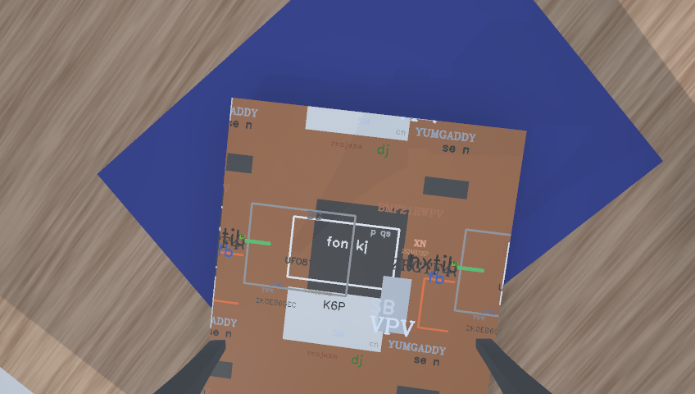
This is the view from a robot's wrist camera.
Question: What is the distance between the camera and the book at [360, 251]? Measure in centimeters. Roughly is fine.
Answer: 22 centimeters

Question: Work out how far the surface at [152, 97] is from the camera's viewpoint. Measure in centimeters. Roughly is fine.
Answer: 24 centimeters

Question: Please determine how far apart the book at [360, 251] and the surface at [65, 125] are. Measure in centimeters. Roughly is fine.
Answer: 20 centimeters

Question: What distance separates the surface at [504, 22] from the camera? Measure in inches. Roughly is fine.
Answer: 9 inches

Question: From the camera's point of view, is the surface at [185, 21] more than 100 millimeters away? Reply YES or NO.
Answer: YES

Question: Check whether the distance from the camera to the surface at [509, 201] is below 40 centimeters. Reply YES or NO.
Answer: YES

